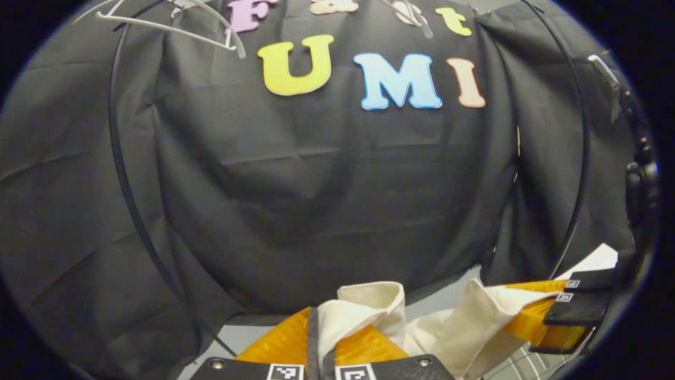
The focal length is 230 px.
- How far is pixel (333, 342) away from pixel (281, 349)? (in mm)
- About 24 mm.
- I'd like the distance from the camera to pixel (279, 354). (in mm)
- 71 mm.
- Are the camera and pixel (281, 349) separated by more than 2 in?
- Yes
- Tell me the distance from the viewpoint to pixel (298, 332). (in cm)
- I'd estimate 9.4 cm.
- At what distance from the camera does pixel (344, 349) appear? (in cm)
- Maybe 8.1 cm.
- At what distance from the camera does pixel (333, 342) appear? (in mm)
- Somewhere near 83 mm.
